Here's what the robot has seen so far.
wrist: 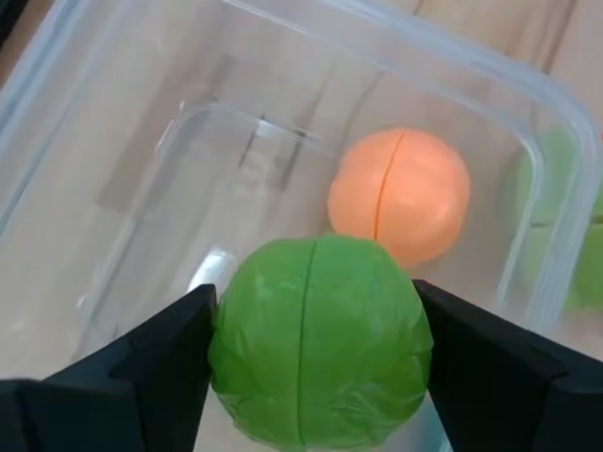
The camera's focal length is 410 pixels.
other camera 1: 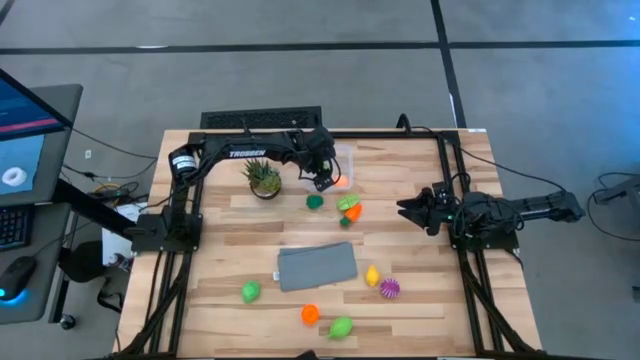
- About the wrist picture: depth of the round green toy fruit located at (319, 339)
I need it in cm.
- Its depth is about 7.6 cm.
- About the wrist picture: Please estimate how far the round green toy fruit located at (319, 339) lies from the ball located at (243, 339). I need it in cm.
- Roughly 1.5 cm.
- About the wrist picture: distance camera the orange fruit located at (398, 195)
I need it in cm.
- About 13.6 cm.
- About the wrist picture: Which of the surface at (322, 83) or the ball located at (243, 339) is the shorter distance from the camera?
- The ball located at (243, 339) is closer.
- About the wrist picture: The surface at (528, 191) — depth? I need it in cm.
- Roughly 19.5 cm from the viewpoint.
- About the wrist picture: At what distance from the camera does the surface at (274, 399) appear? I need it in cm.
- Estimated at 7.6 cm.
